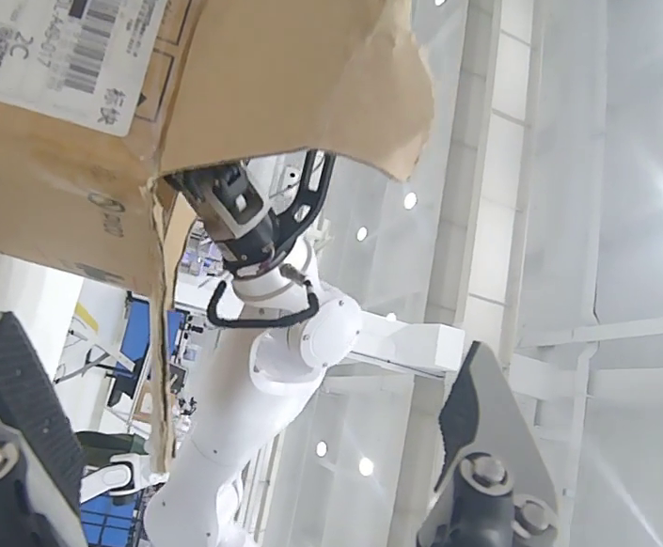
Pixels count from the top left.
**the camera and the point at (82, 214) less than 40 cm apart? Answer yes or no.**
Yes

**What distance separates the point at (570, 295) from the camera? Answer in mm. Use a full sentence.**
Measured from the camera, the point at (570, 295) is 5101 mm away.

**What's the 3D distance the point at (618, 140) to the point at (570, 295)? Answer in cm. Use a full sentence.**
The point at (570, 295) lies at a distance from the point at (618, 140) of about 157.5 cm.

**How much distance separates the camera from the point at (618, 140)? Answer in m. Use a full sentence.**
The estimated depth of the point at (618, 140) from the camera is 4.971 m.

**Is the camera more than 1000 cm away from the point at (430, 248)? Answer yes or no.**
No

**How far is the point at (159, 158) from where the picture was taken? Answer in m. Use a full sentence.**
The point at (159, 158) has a depth from the camera of 0.187 m.

